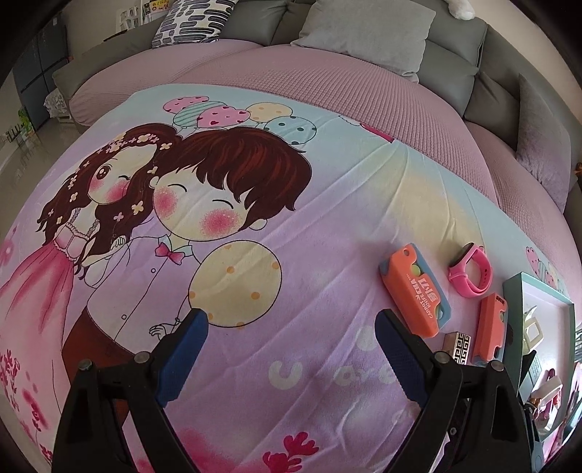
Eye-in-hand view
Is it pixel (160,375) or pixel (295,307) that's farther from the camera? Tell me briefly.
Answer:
Pixel (295,307) sits farther back.
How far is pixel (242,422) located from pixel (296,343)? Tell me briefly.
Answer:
Just about 6.4 cm.
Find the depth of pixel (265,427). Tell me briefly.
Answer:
10.7 cm or so.
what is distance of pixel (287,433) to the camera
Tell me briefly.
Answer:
I'd estimate 10.6 cm.
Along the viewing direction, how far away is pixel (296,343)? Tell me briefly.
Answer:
The depth is 13.6 cm.
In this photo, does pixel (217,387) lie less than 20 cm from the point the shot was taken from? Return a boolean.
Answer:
true
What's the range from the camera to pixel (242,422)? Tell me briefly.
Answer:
Its depth is about 10.7 cm.
